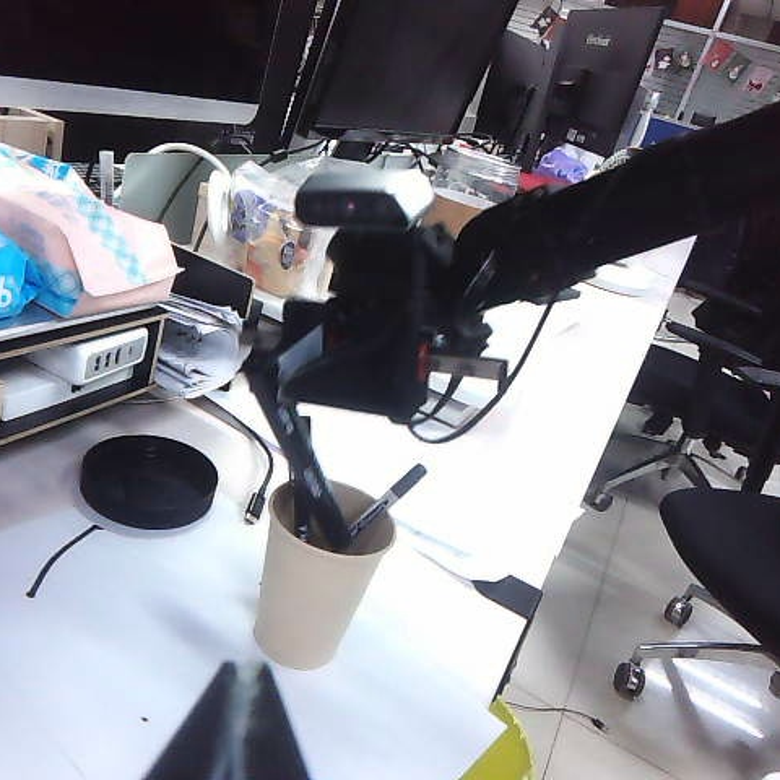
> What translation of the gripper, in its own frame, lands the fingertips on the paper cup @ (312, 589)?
right: 3mm, then down: 205mm, then forward: 230mm
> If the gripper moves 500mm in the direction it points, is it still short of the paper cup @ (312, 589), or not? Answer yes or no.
no
